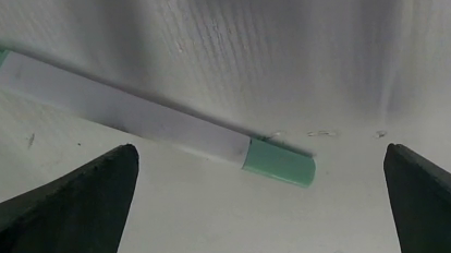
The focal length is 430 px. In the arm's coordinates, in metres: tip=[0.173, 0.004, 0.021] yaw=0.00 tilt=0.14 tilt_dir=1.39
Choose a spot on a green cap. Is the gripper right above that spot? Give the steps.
Green cap: pixel (277, 163)
Going straight down, the gripper lands at: (262, 120)
Error right in the image ≈ 0.005 m
Error up in the image ≈ -0.016 m
Image right, in the arm's axes = (cos(yaw), sin(yaw)) = (cos(0.00), sin(0.00)) = (1.000, 0.000)
Image up, in the arm's axes = (-sin(yaw), cos(yaw)) = (0.000, 1.000)
Move = error right · image right + error up · image up = 0.005 · (1.000, 0.000) + (-0.016) · (0.000, 1.000) = (0.005, -0.016) m
Target = tip + move = (0.173, 0.004) + (0.005, -0.016) = (0.178, -0.012) m
Distance to move = √(0.005² + (-0.016)²) = 0.017 m
Lined up (within 0.02 m)? 0.017 < 0.02, so yes
